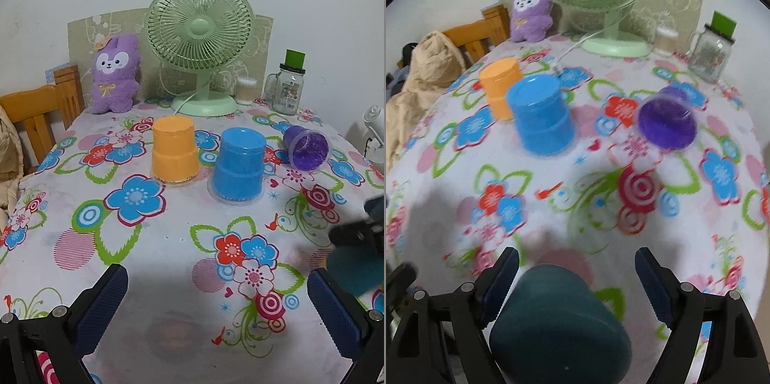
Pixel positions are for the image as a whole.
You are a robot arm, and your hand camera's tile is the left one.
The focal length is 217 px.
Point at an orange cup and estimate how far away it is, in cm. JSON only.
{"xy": [174, 153], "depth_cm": 25.8}
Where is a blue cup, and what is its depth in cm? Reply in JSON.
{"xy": [239, 168], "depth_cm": 24.1}
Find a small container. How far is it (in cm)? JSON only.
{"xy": [245, 90], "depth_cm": 54.0}
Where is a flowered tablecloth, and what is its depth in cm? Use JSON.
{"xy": [143, 240], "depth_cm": 22.4}
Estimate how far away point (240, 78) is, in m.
0.53
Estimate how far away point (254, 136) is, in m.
0.24
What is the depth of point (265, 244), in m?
0.23
